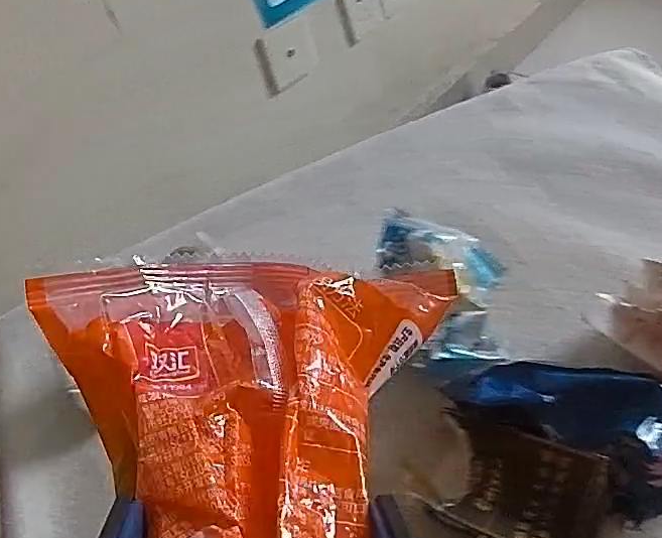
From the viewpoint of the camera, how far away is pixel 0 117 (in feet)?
1.86

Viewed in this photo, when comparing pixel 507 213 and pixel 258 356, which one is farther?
pixel 507 213

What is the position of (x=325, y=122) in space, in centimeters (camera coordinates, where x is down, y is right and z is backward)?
(-23.2, -0.4, -96.1)

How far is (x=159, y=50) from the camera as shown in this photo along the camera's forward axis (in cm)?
69.1

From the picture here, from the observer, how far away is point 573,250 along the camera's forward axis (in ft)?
1.10

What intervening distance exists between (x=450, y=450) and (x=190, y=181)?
625 millimetres

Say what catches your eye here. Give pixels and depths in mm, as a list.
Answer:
- orange snack bag (242,449): 111 mm
- brown packet (534,500): 226 mm
- dark blue wrapper (594,429): 227 mm

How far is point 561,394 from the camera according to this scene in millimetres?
234

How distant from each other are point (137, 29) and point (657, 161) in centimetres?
55.9

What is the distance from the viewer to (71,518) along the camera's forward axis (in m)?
0.28

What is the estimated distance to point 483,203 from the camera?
0.38 metres

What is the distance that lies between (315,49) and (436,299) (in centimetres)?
81.2

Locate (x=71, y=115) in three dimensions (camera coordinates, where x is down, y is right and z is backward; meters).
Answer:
(-0.179, -0.282, -0.631)

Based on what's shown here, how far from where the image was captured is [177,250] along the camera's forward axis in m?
0.41

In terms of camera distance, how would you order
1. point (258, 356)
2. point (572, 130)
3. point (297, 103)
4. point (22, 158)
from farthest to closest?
point (297, 103) → point (22, 158) → point (572, 130) → point (258, 356)

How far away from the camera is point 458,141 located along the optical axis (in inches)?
16.84

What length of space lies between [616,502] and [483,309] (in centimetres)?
10.7

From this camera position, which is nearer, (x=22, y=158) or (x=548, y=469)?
(x=548, y=469)
